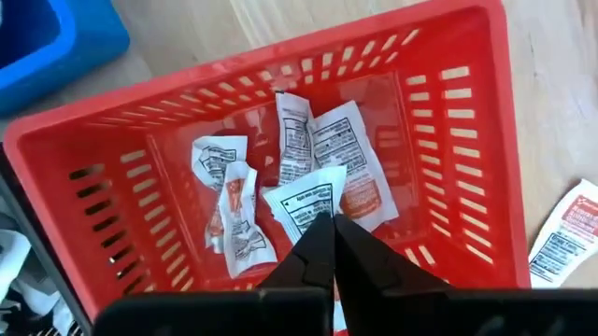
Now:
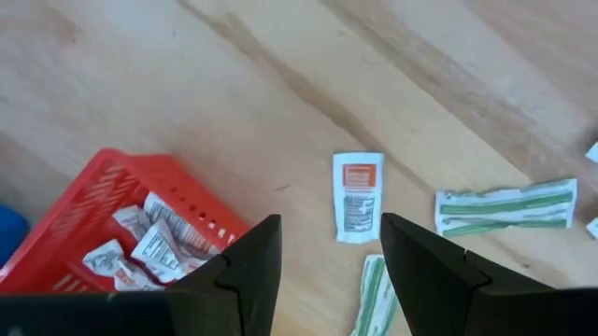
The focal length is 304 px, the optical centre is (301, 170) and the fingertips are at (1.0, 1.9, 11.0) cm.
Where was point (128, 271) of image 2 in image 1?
[247, 188]
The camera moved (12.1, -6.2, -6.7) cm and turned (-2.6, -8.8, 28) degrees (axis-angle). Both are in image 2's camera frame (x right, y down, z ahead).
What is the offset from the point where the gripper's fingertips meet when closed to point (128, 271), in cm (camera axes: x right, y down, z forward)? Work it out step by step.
In image 1: (247, 188)
Lens distortion: small
Corrected for the turn = (247, 188) rotated by (2.6, 8.8, -28) degrees = (304, 186)
Shift in x = 304 − 128 = 176 px
Pixels from centre = 304 − 301 = 3 px
Depth = (focal length × move right − pixels from centre × move ahead) / shift = (304 × 12.1 − 3 × (-6.7)) / 176 = (3678.4 − (-20.1)) / 176 = 3698.5 / 176 = 21.0 cm
Right of the camera ≈ -12.1 cm
Down from the camera ≈ 7.0 cm
Offset = (right, down, depth) − fingertips = (-12.1, 7.0, 21.0) − (1.0, 1.9, 11.0) = (-13.1, 5.1, 10.0) cm
Between the fingers? no
